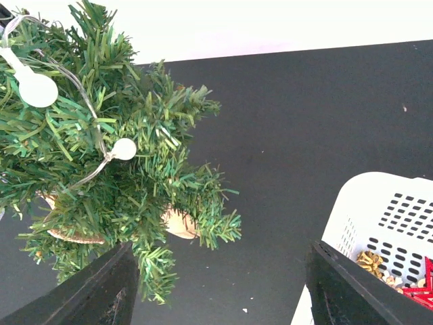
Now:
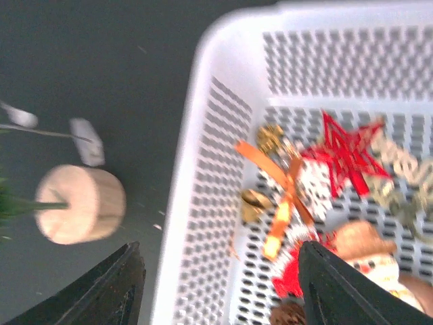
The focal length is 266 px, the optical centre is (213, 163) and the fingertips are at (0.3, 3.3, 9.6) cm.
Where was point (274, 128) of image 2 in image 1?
[374, 257]
